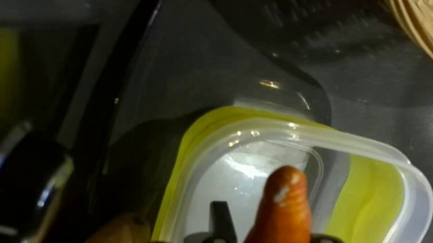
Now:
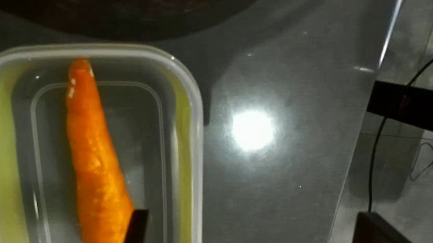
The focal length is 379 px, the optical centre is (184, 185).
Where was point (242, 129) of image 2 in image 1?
hidden
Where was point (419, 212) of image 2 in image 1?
out of view
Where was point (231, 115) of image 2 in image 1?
hidden
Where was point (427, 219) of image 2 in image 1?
out of view
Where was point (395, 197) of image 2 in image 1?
hidden
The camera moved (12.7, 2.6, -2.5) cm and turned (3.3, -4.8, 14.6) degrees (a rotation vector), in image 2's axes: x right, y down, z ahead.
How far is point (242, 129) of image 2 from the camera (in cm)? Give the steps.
In image 1: hidden, so can't triangulate
Depth ≈ 26.8 cm
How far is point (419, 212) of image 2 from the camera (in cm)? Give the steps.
In image 1: out of view, so can't triangulate
Depth ≈ 144.7 cm
